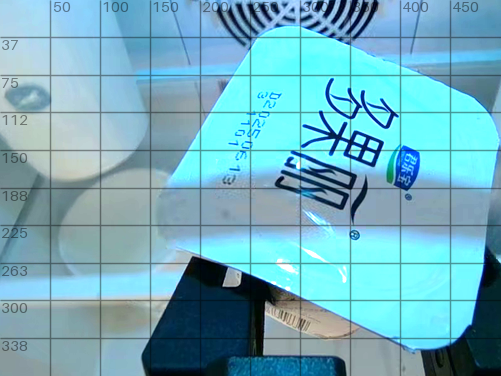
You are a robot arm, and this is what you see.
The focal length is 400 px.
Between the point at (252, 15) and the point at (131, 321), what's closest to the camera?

the point at (252, 15)

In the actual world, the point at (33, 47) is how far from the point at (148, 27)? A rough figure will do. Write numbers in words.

eight centimetres

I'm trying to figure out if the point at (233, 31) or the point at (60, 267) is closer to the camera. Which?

the point at (233, 31)

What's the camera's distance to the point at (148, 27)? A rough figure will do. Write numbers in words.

twenty-one centimetres

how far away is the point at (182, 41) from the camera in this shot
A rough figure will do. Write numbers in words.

twenty-two centimetres

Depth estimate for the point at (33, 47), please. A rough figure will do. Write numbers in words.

fourteen centimetres

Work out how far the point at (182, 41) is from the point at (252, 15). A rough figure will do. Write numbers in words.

four centimetres

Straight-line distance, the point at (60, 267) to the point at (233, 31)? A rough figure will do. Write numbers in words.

seventeen centimetres

